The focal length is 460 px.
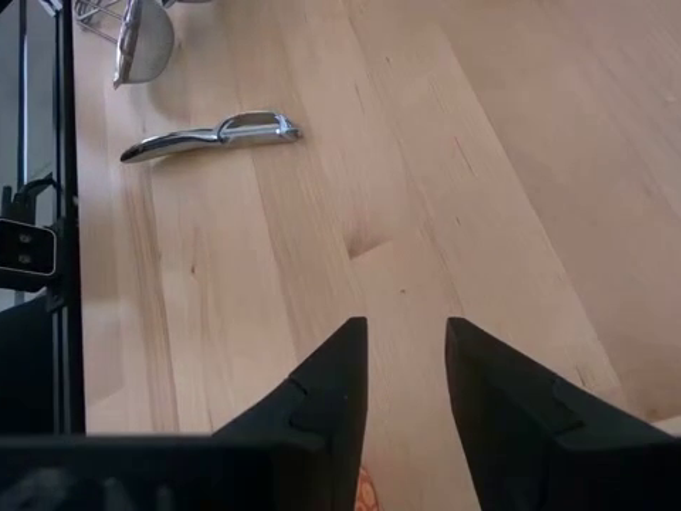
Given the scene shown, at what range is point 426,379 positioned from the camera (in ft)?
0.685

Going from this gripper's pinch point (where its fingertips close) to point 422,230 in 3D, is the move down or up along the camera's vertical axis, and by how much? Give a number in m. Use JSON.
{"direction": "up", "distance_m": 0.031}

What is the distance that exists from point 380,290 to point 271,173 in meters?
0.110

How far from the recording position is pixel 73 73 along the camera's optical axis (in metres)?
0.472

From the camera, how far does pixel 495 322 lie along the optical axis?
7.81 inches

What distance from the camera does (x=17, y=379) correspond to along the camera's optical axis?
57.3cm

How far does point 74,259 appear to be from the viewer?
15.16 inches

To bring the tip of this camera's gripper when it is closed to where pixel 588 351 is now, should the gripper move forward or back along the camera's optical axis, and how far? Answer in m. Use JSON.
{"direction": "forward", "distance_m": 0.068}

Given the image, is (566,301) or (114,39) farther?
(114,39)

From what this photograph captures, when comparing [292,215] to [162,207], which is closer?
[292,215]

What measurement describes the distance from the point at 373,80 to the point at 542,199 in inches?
4.86

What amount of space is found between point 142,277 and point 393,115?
20.9 cm

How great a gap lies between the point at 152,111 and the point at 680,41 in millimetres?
353

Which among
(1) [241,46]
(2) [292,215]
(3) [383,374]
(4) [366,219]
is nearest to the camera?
(3) [383,374]

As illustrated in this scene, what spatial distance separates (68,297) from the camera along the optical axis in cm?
37.1

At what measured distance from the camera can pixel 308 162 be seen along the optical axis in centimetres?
27.8

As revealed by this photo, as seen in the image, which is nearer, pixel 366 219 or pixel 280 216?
pixel 366 219

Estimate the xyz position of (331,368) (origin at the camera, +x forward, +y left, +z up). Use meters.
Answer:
(0.073, 0.001, -0.018)

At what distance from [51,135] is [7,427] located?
0.362 m

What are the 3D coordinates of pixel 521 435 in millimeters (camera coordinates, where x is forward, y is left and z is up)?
(65, -26, -26)

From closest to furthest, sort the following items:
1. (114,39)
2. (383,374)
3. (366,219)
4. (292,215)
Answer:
(383,374)
(366,219)
(292,215)
(114,39)

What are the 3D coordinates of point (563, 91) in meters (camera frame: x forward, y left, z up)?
(0.206, -0.103, 0.076)

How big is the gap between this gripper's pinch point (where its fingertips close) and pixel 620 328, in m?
0.112

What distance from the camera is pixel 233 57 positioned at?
1.114 ft

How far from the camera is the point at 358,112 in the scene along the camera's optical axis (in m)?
0.267

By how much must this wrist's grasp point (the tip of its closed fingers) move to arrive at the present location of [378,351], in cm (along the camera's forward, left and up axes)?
(11.7, -0.1, -2.8)

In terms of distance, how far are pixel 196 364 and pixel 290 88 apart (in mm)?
183
